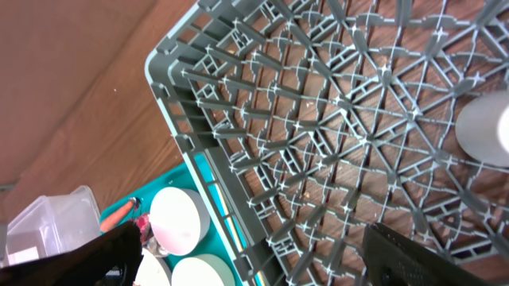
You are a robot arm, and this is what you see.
Prompt: The small white bowl located at column 179, row 218 sits on which side of the fingers, left or right? Reply in plain English.
Response: To bring the tool in line with the small white bowl located at column 179, row 218, nudge it left.

Prompt: Where does the teal tray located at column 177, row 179 sit, left or right, with respect to the gripper? Reply in plain English.
Response: To center on the teal tray, the arm must translate left.

Prompt: How far does the TCP still need to travel forward to reach the level of the small white bowl located at column 179, row 218 in metres? A rough figure will do. Reply in plain English.
Response: The approach depth from the fingertips to the small white bowl located at column 179, row 218 is about 0.29 m.

Prompt: Estimate the camera's range to the teal tray. [metres] A rough figure will do. Reply in plain English.
Response: From the lens, the teal tray is about 0.51 m away.

